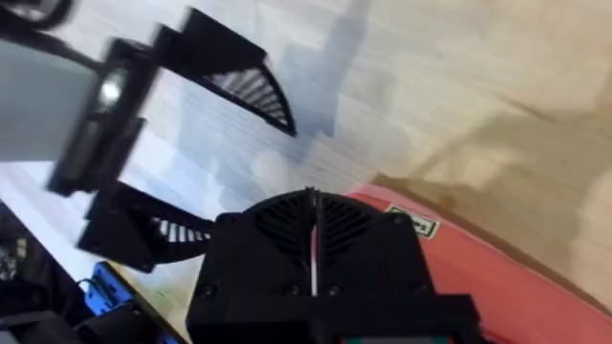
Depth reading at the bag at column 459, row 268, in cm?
21.7 centimeters.
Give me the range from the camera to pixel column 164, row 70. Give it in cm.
40.6 centimeters.
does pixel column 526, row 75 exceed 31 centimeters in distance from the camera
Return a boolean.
False
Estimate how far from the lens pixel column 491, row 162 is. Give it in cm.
25.8 centimeters.
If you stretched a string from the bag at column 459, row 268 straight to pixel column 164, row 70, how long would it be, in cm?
36.8 centimeters.
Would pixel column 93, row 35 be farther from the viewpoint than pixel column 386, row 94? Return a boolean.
True
